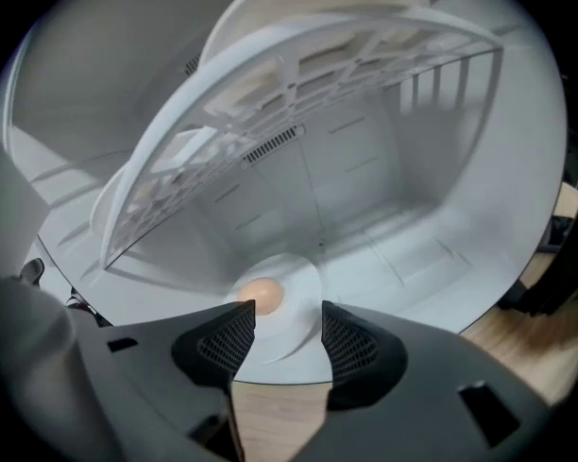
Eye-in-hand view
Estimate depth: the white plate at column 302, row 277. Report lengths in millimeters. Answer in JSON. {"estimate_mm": 183}
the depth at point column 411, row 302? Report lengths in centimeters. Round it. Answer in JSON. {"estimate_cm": 9}
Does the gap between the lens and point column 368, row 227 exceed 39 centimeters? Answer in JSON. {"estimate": false}
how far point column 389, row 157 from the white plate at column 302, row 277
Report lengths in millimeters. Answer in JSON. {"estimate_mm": 217}
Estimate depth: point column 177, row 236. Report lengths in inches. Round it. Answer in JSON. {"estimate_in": 7}
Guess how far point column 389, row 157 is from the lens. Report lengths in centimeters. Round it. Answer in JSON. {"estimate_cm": 17}
